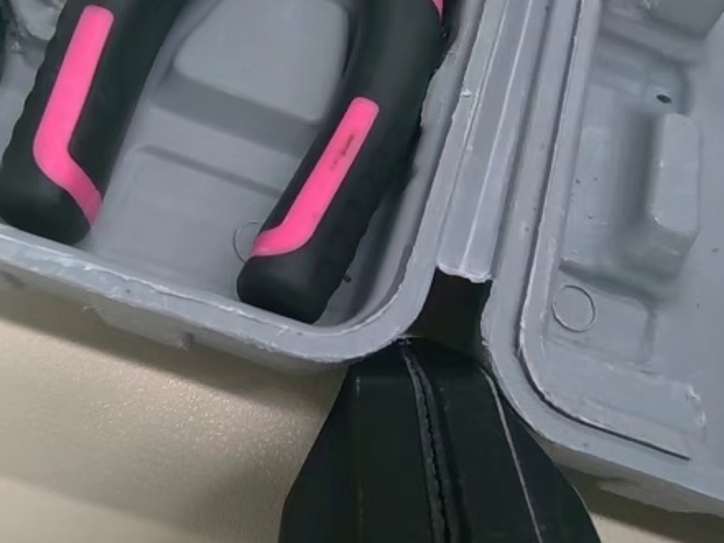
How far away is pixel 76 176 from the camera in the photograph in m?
0.080

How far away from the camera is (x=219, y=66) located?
0.097 metres

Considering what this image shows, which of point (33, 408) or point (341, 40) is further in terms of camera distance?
point (341, 40)

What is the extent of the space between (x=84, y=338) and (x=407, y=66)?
0.057 m

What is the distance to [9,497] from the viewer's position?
0.076m

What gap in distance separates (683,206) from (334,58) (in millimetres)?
57

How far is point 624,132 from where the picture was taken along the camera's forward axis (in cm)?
10.9

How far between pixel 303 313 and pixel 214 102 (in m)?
0.037

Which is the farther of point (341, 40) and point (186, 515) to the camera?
point (341, 40)

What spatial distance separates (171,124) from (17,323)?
0.114 ft

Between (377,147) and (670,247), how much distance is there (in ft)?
0.152

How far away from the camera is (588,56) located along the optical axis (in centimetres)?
9.4

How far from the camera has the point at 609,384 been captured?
74 millimetres

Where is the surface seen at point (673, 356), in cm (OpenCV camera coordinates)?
(4.7, 1.3, 9.8)

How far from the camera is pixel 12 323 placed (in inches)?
3.31

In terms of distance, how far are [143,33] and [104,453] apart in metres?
0.058

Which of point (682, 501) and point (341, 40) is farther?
point (341, 40)

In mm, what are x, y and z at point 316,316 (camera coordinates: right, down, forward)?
(-6, 6, 81)

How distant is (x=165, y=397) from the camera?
0.084 meters

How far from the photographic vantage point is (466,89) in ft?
0.309

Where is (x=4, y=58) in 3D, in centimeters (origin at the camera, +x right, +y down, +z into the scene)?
(-5.1, -3.0, 9.3)
